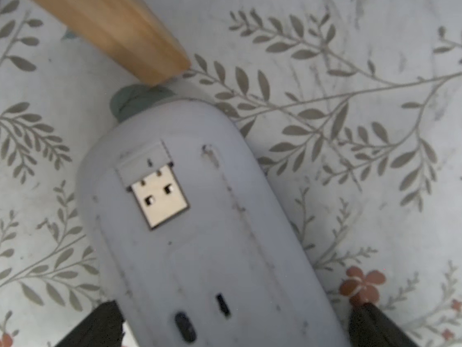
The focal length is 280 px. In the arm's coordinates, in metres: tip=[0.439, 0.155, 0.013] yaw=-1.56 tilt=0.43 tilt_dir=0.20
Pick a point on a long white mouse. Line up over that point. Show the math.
Long white mouse: pixel (208, 276)
Going straight down, the gripper lands at: (240, 317)
Offset right in the picture ≈ -0.007 m
Offset up in the picture ≈ 0.023 m
Picture right, in the arm's axes = (cos(yaw), sin(yaw)) = (cos(-1.56), sin(-1.56)) = (0.011, -1.000)
Picture up, in the arm's axes = (-sin(yaw), cos(yaw)) = (1.000, 0.011)
Move = offset right × picture right + offset up × picture up = -0.007 × (0.011, -1.000) + 0.023 × (1.000, 0.011) = (0.023, 0.007) m
New position = tip + move = (0.439, 0.155) + (0.023, 0.007) = (0.462, 0.162) m
Distance to move = √(0.023² + 0.007²) = 0.024 m
Lined up to begin with (within 0.02 m)? 0.024 ≥ 0.02, so no
